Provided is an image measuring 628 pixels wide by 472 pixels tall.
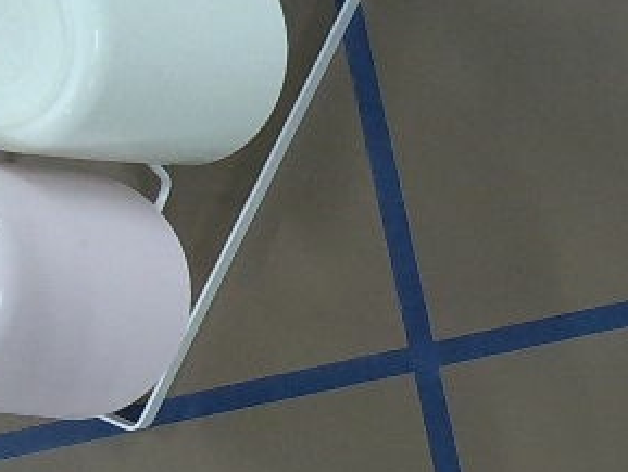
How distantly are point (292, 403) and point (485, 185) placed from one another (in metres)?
0.11

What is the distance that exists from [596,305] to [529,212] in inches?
1.78

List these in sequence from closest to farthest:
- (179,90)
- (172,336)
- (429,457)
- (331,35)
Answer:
(179,90), (172,336), (429,457), (331,35)

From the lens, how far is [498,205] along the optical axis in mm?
395

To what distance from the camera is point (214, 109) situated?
298mm

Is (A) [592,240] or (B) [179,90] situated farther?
(A) [592,240]

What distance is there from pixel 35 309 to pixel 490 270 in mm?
192

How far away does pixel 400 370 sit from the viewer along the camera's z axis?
0.39m

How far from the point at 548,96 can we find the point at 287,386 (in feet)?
0.50

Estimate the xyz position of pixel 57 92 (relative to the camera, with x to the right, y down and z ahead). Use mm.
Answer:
(-60, -34, 258)

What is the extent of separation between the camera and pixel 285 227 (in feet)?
1.33

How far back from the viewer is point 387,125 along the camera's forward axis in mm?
406

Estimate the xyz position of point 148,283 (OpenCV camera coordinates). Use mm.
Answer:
(-46, 14, 297)

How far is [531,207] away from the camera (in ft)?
1.29

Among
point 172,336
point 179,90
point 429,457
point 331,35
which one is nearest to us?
point 179,90

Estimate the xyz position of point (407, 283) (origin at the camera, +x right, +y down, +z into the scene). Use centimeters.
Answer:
(3.6, 1.9, 39.6)

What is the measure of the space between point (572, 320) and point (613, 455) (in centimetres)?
5.5

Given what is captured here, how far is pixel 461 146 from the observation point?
0.40m

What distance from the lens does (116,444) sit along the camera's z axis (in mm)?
402

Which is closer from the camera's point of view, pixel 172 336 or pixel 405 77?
pixel 172 336

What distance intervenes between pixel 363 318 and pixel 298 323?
2.6cm

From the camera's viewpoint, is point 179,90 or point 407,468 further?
point 407,468

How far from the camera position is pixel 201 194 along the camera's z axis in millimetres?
411
